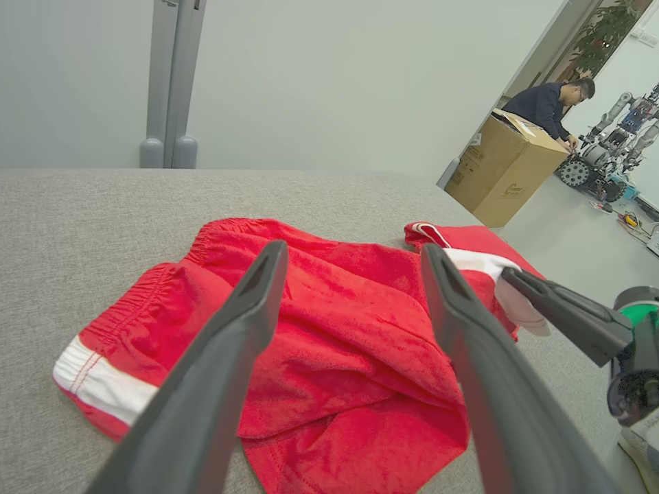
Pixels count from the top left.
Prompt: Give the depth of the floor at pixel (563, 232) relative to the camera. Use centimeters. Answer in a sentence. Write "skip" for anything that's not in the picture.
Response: Looking through the camera, the floor at pixel (563, 232) is about 194.6cm away.

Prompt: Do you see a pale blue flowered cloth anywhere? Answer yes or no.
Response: no

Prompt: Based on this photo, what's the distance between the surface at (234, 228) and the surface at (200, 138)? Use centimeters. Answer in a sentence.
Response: Measured in 3D, the distance from the surface at (234, 228) to the surface at (200, 138) is 45.5cm.

